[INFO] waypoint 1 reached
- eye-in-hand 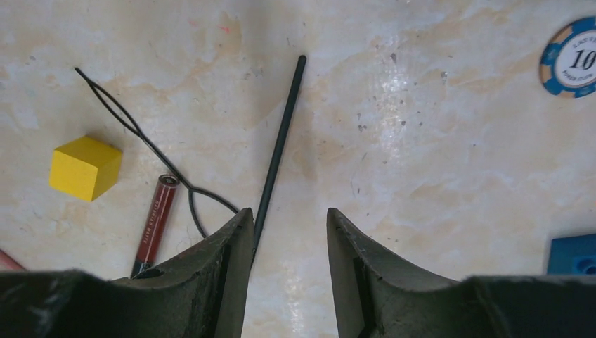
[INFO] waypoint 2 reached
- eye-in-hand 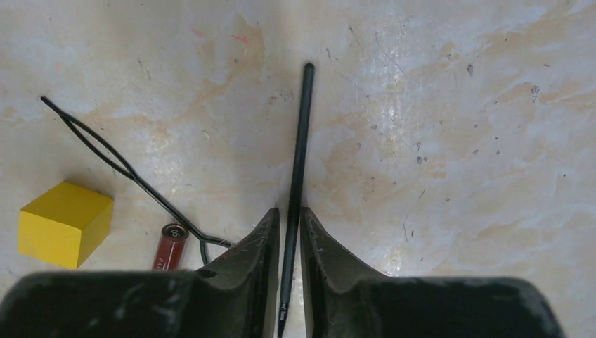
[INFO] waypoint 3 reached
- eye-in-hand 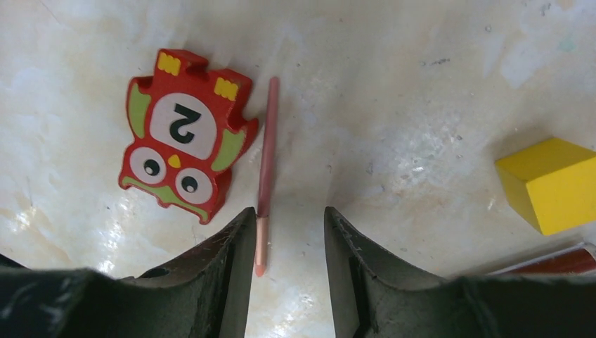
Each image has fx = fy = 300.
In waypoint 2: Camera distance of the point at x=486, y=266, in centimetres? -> 16.4 cm
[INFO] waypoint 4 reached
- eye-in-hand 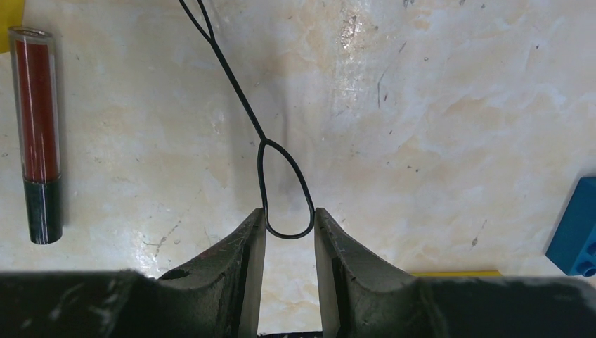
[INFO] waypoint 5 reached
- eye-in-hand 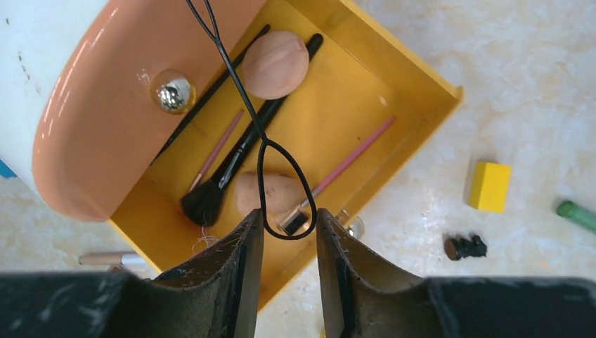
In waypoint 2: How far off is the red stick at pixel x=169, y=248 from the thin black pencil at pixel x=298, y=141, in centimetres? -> 8.1 cm
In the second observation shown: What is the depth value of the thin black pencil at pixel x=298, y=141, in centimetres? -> 13.4 cm
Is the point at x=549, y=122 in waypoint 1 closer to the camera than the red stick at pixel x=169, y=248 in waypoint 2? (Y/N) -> N
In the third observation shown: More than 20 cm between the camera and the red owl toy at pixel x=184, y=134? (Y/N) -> N
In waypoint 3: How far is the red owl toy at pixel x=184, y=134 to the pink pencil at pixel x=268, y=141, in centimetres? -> 3.7 cm
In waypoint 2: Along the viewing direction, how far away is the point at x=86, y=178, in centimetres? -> 14.4 cm
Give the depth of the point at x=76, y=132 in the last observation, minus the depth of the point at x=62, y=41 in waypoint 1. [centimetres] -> -2.9 cm
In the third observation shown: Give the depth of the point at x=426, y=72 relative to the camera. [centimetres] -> 12.5 cm
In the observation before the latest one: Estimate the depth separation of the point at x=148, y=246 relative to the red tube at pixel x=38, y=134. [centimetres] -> 4.7 cm
